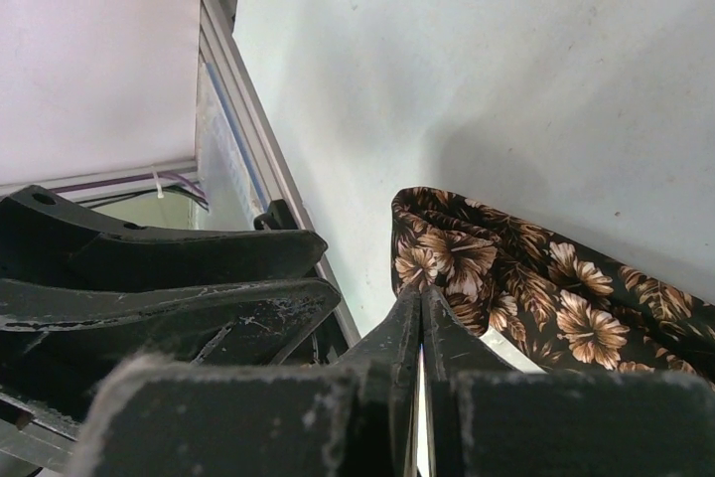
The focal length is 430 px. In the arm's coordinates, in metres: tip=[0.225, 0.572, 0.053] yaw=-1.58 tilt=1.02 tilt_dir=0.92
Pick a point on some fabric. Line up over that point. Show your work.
Fabric: pixel (587, 313)
Going straight down, the gripper lands at: (499, 262)
Error right in the image ≈ 0.045 m
Error up in the image ≈ -0.001 m
Image right, in the arm's axes = (cos(yaw), sin(yaw)) = (cos(-1.58), sin(-1.58)) = (-0.009, -1.000)
Image up, in the arm's axes = (-sin(yaw), cos(yaw)) = (1.000, -0.009)
Move = error right × image right + error up × image up = 0.045 × (-0.009, -1.000) + (-0.001) × (1.000, -0.009) = (-0.001, -0.045) m
Target = tip + move = (0.225, 0.572) + (-0.001, -0.045) = (0.224, 0.527) m
Length of the move = √((-0.001)² + (-0.045)²) = 0.045 m
Lined up to begin with (within 0.02 m)? 0.045 ≥ 0.02, so no
